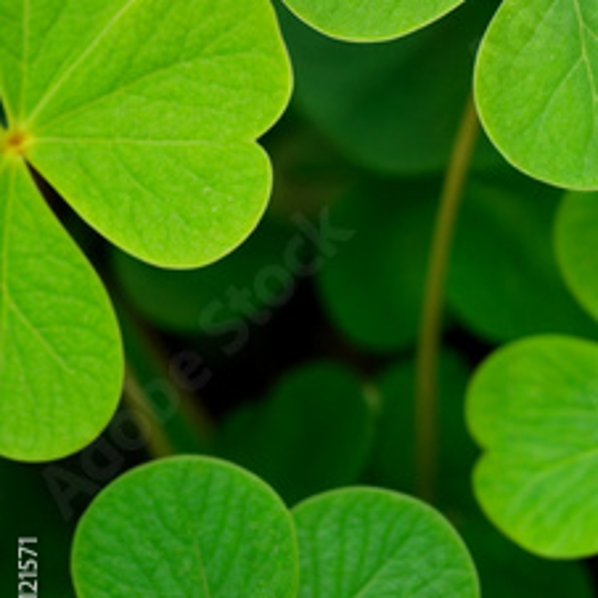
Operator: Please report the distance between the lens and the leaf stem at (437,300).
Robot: 135 millimeters
